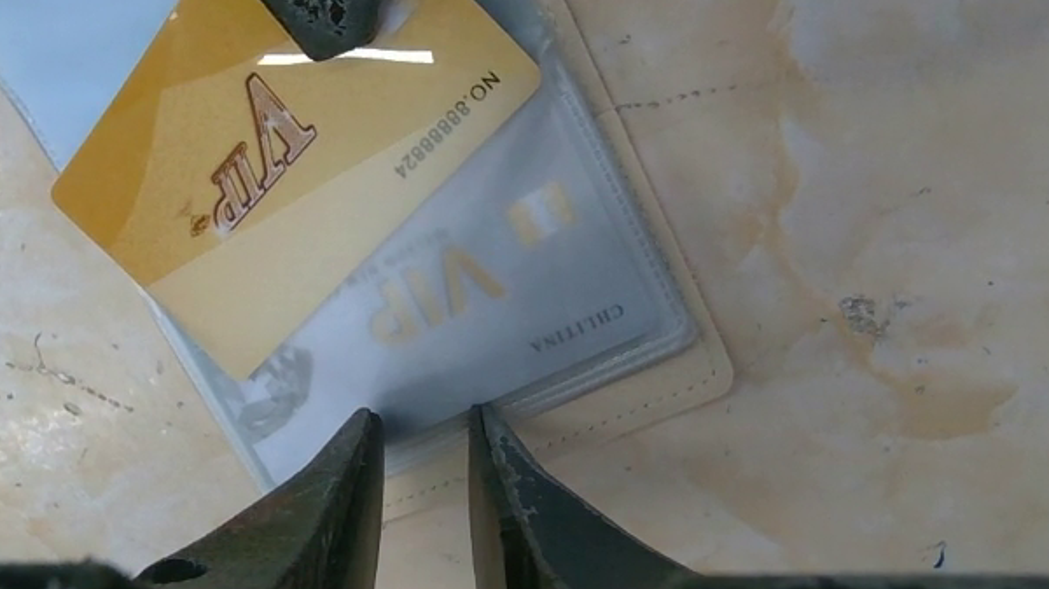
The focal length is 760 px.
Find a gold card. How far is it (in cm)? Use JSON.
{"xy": [257, 161], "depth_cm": 14.2}
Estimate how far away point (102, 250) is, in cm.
16.3
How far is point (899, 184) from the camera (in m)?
0.133
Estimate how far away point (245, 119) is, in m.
0.139
